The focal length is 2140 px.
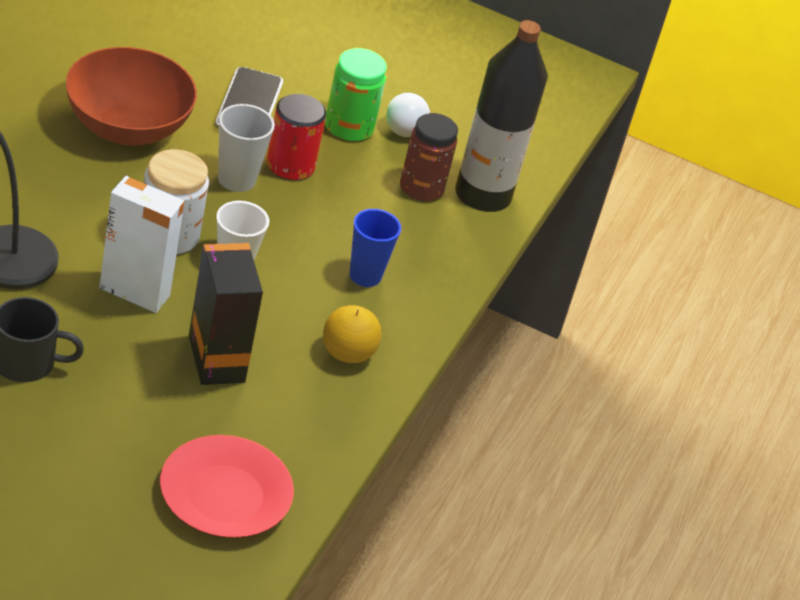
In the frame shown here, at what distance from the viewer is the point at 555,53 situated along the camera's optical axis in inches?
138.22

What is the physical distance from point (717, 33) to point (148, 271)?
1701mm

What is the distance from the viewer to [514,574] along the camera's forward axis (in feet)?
11.496

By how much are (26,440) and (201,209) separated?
0.446 metres

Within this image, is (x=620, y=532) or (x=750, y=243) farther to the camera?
(x=750, y=243)

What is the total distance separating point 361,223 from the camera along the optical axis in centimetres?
299.6

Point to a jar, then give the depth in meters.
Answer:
(429, 157), 3.114 meters

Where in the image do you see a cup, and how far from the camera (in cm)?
[242,224], 300.6 cm

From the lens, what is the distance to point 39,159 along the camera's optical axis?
3.087 metres

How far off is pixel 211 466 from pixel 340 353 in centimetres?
25.9

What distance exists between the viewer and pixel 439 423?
372.0 centimetres

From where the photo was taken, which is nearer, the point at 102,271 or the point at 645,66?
the point at 102,271

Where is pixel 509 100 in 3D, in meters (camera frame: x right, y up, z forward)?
(0.156, 0.284, 3.044)

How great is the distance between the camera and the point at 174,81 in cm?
320.2

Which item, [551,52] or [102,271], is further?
[551,52]

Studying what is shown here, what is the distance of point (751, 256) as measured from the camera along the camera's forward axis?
4207mm

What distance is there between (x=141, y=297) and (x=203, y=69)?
544 mm

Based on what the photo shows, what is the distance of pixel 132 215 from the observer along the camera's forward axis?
281.0cm

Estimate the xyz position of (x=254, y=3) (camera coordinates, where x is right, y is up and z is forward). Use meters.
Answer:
(-0.235, 0.479, 3.457)
